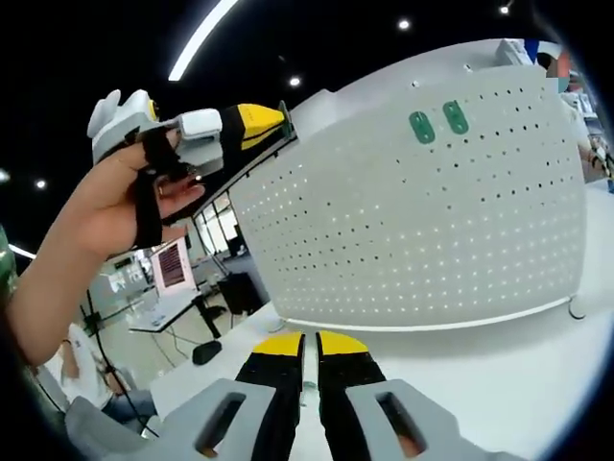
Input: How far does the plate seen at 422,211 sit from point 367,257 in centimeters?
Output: Approx. 11.7 cm.
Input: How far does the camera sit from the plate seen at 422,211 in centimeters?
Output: Approx. 24.6 cm.
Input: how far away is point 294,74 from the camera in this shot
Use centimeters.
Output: Approx. 208.7 cm.
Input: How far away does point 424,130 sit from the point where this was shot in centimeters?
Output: Approx. 20.5 cm.
